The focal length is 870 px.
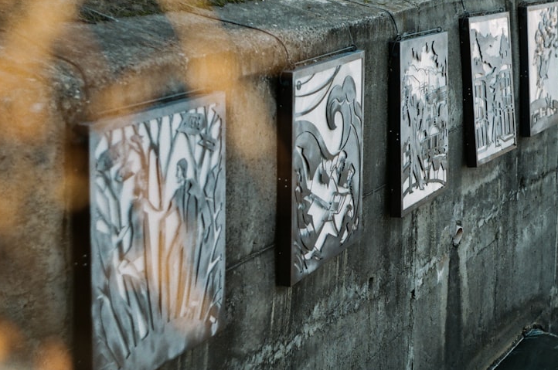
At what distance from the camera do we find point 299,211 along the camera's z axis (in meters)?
4.17

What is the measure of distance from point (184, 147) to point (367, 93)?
186 centimetres

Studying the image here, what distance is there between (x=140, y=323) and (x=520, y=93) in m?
4.91

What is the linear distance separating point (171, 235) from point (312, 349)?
1650 mm

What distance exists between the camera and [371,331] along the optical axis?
5274 millimetres

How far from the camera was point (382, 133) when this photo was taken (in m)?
5.12

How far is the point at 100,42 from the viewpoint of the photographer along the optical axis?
317 centimetres

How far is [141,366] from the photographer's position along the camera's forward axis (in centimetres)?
325

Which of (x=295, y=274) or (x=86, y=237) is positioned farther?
(x=295, y=274)

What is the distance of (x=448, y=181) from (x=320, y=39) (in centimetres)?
218

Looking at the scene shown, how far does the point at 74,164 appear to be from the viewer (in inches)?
112

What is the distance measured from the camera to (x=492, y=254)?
23.1 feet

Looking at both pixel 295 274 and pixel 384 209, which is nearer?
pixel 295 274

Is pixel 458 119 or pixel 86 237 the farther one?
pixel 458 119

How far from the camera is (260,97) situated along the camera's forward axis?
12.7 feet

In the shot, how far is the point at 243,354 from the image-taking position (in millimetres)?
4041

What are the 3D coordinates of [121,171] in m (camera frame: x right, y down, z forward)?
(-0.53, -0.04, 2.98)

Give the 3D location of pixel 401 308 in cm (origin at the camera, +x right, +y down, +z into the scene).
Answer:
(79, 79, 562)

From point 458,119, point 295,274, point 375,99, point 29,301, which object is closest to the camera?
point 29,301

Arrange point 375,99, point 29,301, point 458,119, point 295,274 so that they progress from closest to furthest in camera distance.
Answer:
point 29,301
point 295,274
point 375,99
point 458,119

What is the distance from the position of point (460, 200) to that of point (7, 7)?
12.7 feet

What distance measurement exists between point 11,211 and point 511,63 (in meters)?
5.10

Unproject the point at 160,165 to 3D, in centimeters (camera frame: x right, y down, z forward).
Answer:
(-43, -7, 315)
